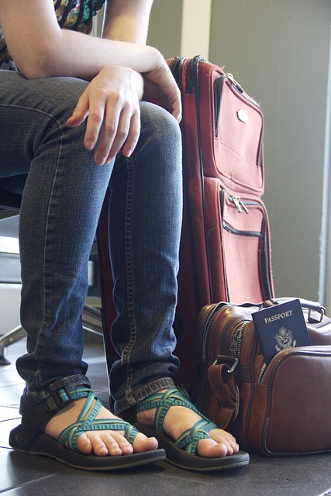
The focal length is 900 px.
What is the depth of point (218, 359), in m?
1.54
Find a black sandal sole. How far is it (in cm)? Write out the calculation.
Location: (81, 459)
Edges: (9, 443), (164, 459)
Size in pixels = √((164 - 9)² + (459 - 443)²) = 156 px
True size ≈ 22.5 cm
Depth = focal length · true size / size in pixels = 900 · 22.5 / 156 = 129.8 cm
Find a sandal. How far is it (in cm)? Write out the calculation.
Location: (71, 433)
Edges: (22, 421), (164, 456)
Size in pixels = √((164 - 22)² + (456 - 421)²) = 146 px
True size ≈ 21.8 cm
Depth = focal length · true size / size in pixels = 900 · 21.8 / 146 = 134.4 cm
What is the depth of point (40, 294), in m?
1.31
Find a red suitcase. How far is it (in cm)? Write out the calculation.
Location: (212, 208)
Edges: (194, 398), (226, 75)
Size in pixels = √((226 - 194)² + (398 - 75)²) = 325 px
True size ≈ 63.8 cm
Depth = focal length · true size / size in pixels = 900 · 63.8 / 325 = 176.7 cm
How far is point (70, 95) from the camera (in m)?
1.34
